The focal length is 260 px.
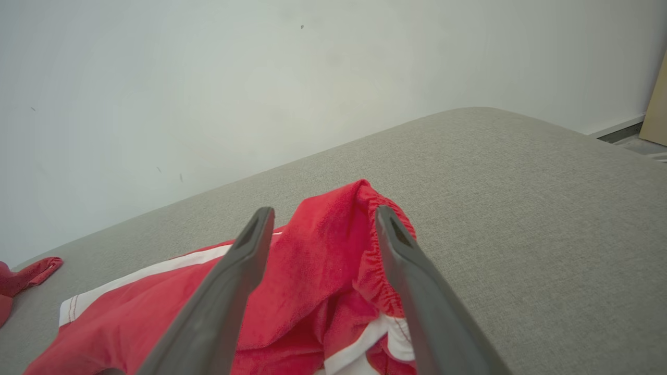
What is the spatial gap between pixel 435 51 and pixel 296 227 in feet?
1.787

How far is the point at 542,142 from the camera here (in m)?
0.286

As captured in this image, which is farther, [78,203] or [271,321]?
[78,203]

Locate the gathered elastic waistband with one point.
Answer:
(375, 245)

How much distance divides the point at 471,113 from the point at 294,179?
30.3cm

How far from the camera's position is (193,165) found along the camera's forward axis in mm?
569

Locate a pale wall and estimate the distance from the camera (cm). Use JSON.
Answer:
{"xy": [208, 78], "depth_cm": 49.3}

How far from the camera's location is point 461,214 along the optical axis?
222mm

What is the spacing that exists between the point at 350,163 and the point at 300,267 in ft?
0.818

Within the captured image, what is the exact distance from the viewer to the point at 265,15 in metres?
0.457

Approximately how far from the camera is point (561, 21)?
516 mm

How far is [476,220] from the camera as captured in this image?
213mm

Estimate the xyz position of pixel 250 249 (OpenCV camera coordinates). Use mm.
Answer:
(-27, 21, 84)

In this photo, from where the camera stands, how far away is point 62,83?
0.456m

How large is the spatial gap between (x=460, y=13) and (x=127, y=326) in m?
0.666

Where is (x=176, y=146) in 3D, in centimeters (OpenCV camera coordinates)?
(-33.5, -8.7, 54.5)

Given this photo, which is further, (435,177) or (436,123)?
(436,123)

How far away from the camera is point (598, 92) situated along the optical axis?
0.614 m
